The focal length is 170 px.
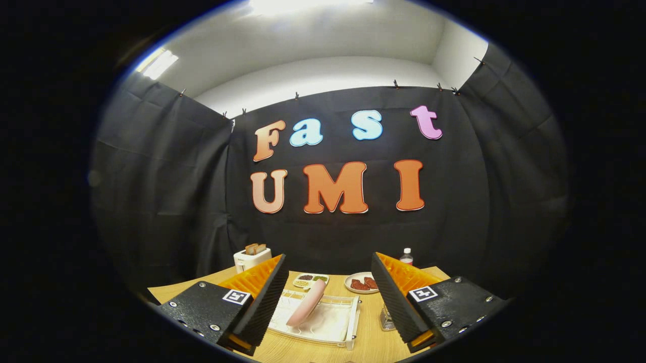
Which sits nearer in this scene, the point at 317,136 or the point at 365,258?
the point at 365,258

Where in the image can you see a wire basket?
[386,320]

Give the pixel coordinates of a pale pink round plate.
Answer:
[306,303]

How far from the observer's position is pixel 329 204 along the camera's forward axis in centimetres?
85.0

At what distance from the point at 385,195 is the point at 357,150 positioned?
31.1cm

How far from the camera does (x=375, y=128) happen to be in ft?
2.815

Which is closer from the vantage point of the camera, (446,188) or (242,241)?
(446,188)

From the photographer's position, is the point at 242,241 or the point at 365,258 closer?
the point at 365,258

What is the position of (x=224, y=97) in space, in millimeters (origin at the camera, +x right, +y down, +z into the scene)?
(-1182, -1188, 1312)

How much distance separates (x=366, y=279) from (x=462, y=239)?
0.579 m

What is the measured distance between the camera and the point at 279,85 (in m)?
1.174

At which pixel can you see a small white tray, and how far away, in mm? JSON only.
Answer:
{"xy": [310, 280], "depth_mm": 637}

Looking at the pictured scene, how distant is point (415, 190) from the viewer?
2.485 feet

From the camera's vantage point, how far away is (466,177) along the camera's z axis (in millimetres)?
686

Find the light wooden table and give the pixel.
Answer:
[373, 348]

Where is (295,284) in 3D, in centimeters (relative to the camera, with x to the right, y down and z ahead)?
(-14.0, 47.8, 58.9)

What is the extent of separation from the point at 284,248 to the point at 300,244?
0.356 ft

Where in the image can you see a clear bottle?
(407, 256)

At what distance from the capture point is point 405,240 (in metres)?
0.730

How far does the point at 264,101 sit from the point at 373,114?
3.068ft

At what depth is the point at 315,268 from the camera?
81.1cm

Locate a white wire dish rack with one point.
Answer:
[348, 322]

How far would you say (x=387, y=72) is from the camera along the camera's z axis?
1.001 m
